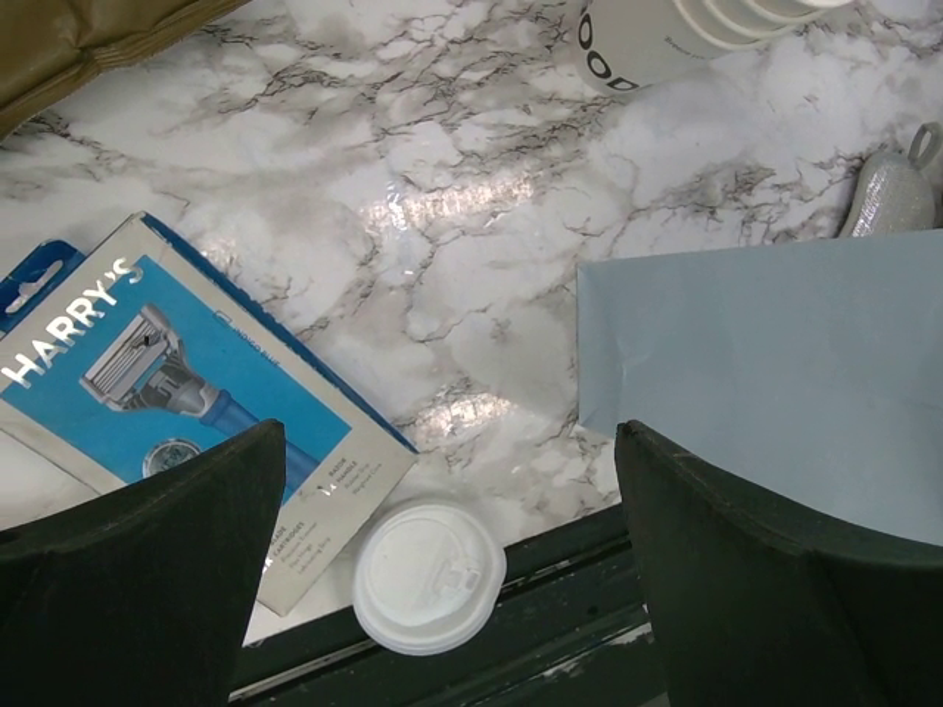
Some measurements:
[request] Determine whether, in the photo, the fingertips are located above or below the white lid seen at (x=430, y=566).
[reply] In the photo, the fingertips are above the white lid seen at (x=430, y=566).
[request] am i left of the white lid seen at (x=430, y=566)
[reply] No
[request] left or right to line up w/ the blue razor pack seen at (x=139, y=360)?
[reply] left
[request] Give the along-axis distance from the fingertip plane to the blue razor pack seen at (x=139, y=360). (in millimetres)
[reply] 97 millimetres along the approach axis.
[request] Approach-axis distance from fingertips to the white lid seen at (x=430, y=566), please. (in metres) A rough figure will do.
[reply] Still 0.05 metres.
